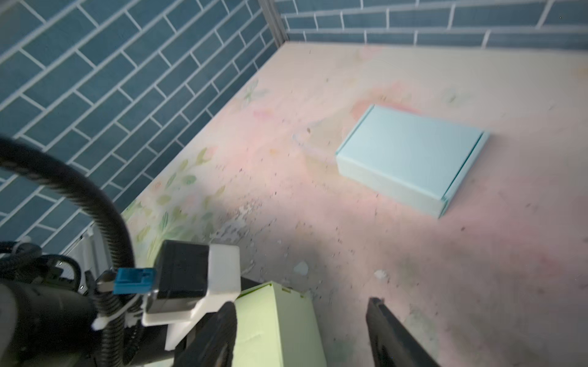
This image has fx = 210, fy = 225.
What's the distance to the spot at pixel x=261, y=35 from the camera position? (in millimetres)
about 675 millimeters
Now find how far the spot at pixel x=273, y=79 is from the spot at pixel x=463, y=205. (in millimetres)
about 524 millimeters
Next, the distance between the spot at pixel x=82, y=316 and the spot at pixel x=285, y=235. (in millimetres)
about 222 millimeters
